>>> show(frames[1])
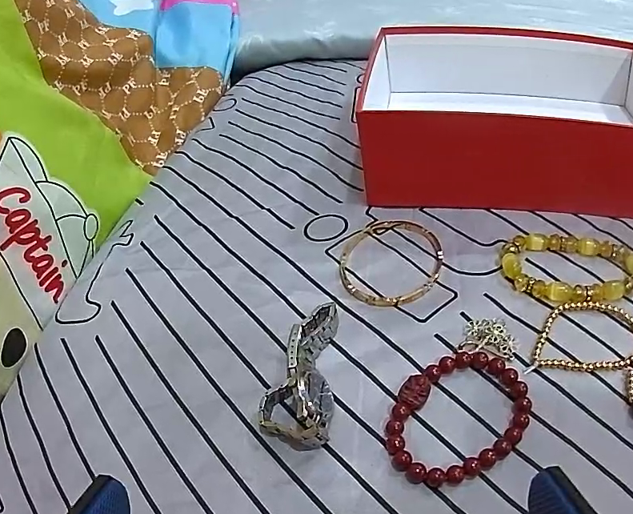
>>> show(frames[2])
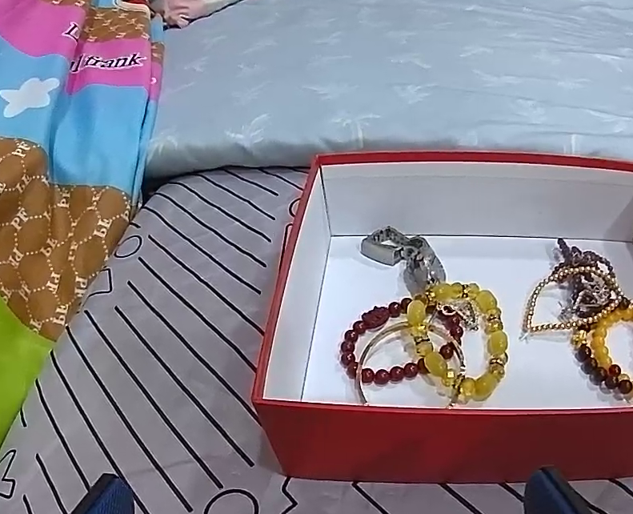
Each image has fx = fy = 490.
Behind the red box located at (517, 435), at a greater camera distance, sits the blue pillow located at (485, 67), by 31 centimetres.
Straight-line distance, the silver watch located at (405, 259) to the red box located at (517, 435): 16 centimetres.
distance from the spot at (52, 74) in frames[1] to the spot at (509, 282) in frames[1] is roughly 40 centimetres
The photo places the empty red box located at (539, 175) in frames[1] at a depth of 26 centimetres.
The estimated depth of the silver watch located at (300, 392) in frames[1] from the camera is 21 centimetres.
